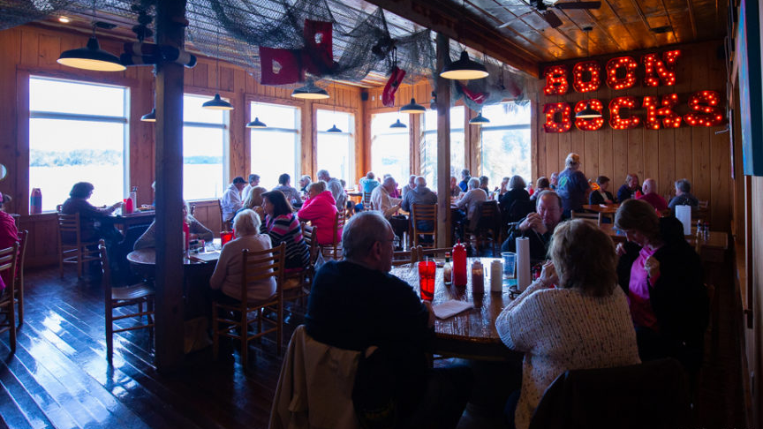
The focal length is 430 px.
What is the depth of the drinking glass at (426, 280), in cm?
213.7
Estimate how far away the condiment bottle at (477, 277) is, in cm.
227.5
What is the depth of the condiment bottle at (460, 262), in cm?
242.2
